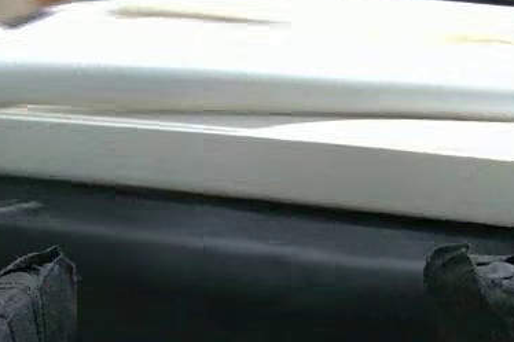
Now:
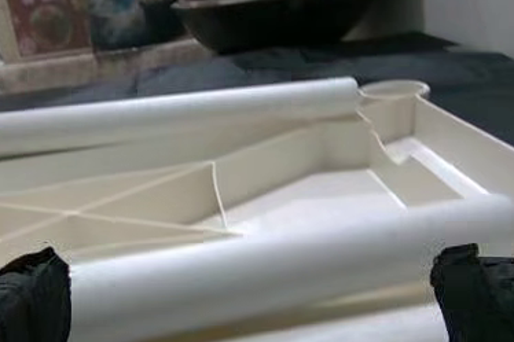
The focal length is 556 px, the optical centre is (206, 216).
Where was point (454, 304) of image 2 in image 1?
on the gripper
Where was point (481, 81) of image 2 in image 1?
out of view
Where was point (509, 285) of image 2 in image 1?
on the gripper
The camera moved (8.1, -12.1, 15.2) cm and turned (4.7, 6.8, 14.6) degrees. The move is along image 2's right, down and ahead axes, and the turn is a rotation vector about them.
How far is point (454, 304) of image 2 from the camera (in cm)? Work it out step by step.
Same point in image 1: it moves with the camera, so can't triangulate
Depth ≈ 9.6 cm
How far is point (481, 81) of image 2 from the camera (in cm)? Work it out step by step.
Same point in image 1: out of view, so can't triangulate
Depth ≈ 56.1 cm
